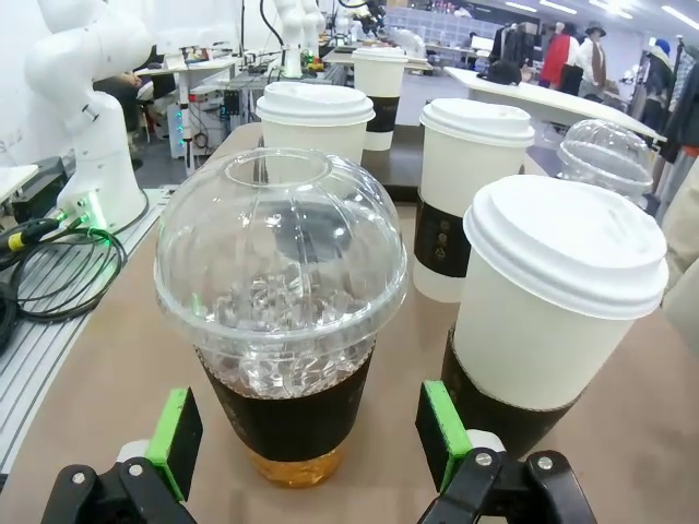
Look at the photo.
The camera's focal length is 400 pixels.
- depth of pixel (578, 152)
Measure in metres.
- Around 0.275m
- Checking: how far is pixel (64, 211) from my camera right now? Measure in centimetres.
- Around 61.2cm
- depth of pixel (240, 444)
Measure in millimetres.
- Around 226mm
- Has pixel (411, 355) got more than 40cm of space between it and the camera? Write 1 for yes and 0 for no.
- 0
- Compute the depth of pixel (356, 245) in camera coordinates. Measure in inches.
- Around 4.5in
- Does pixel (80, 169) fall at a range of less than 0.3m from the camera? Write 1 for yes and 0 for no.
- 0
